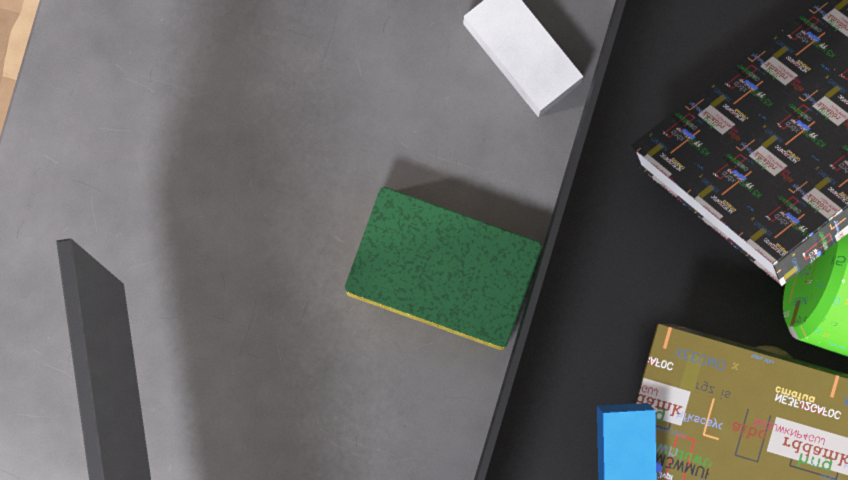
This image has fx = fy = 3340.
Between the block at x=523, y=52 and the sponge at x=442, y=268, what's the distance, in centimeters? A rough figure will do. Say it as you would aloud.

fifteen centimetres

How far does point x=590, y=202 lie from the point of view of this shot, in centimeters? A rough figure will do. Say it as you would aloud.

two hundred twenty-one centimetres

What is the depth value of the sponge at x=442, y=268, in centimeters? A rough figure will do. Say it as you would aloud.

two hundred seventeen centimetres

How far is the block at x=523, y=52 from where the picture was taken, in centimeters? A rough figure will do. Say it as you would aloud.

two hundred nineteen centimetres

